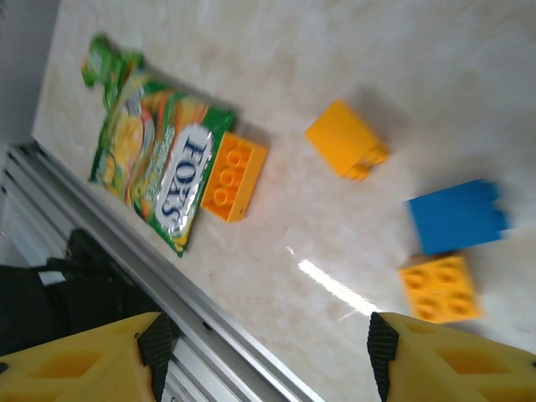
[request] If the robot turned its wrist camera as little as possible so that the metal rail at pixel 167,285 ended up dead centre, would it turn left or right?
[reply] left
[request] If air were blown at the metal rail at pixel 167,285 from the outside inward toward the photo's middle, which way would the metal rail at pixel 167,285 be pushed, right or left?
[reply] right
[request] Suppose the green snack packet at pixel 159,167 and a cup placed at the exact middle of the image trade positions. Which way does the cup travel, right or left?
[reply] left
